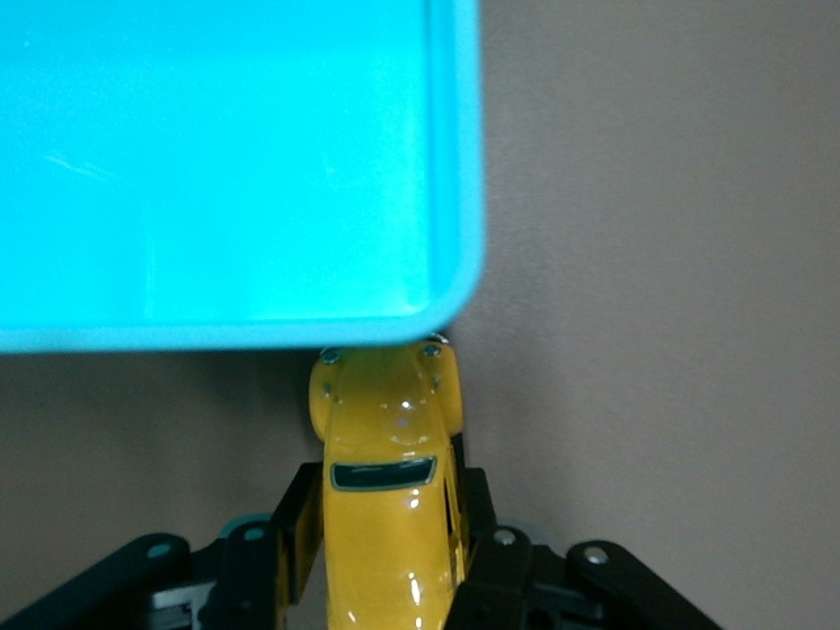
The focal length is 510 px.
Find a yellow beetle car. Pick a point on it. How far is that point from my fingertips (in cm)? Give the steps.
Where the fingertips would meet: at (392, 512), depth ~ 16.4 cm
Yellow beetle car: at (383, 403), depth ~ 14.8 cm
Forward = object depth - fingertip depth = 14.8 - 16.4 = -1.6 cm
Right of the fingertips ~ -0.1 cm
Down from the fingertips ~ -3.8 cm
Straight-line distance = sqrt(forward**2 + right**2 + down**2) = sqrt((-1.6)**2 + (-0.1)**2 + (-3.8)**2) = 4.1 cm
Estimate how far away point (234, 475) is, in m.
0.182
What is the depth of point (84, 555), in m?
0.183
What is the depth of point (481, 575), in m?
0.099
